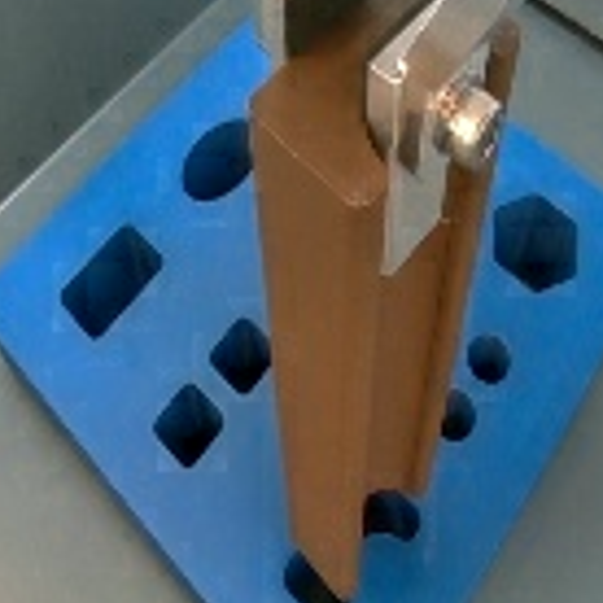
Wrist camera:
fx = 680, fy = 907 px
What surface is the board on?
A plain grey surface.
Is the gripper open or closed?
The gripper appears to be closed on the brown piece.
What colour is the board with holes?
The board with holes is blue.
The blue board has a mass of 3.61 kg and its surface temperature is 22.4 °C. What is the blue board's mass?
3.61 kg
Quick check: how far is the bar at (x=356, y=343) from the board at (x=159, y=334)?
The real-world distance between the bar at (x=356, y=343) and the board at (x=159, y=334) is approximately 17.0 cm.
